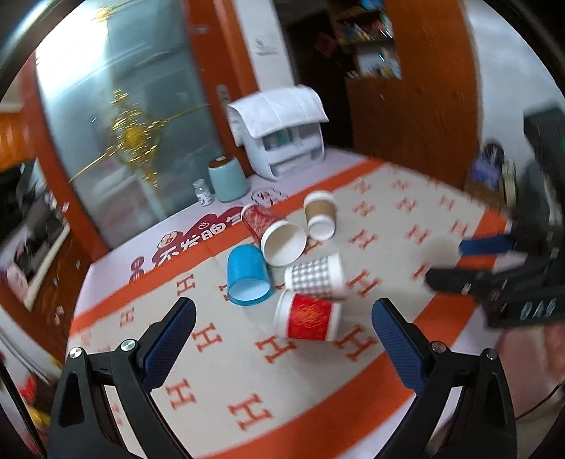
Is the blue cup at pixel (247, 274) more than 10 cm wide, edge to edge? no
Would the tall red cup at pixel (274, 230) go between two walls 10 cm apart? yes
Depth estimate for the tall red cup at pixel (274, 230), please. 38.8 cm
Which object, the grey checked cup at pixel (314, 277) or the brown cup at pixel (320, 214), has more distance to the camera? the brown cup
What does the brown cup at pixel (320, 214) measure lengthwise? 11.5 cm
